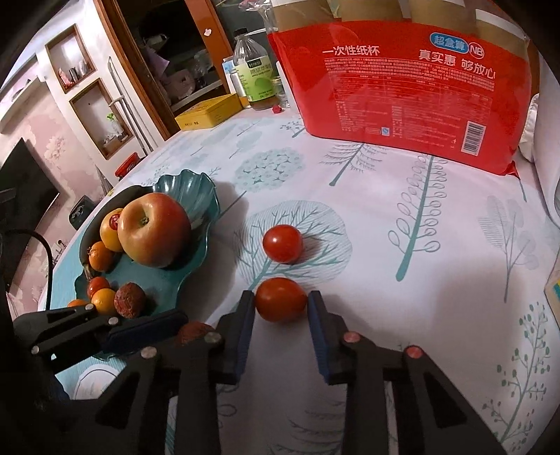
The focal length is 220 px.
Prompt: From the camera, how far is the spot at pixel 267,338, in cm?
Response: 12.4 cm

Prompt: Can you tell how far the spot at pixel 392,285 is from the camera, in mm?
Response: 121 mm

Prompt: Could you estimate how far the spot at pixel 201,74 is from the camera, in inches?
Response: 42.2 in

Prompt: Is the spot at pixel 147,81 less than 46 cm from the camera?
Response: no

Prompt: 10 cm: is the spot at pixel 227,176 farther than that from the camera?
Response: yes

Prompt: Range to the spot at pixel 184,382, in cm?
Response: 5.2 cm

